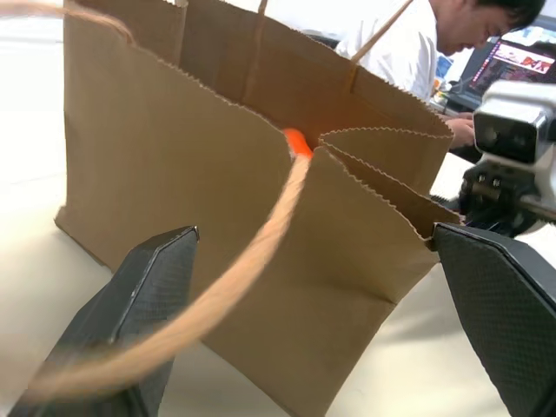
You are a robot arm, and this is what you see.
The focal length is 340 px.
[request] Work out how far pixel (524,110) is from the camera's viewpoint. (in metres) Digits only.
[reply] 0.217
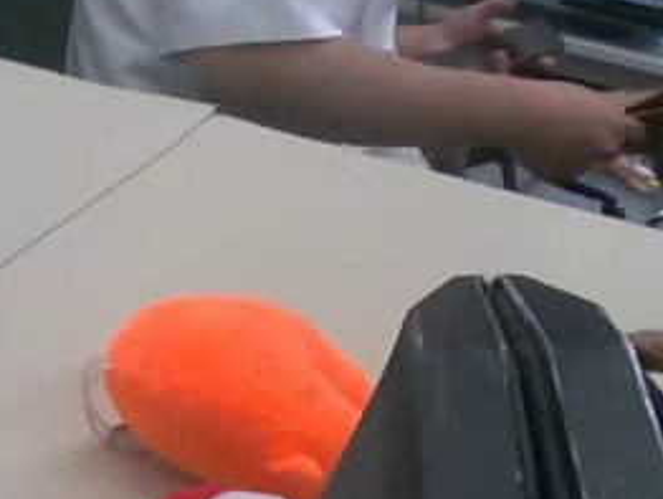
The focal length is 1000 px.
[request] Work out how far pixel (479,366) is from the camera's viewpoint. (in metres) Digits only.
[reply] 0.072
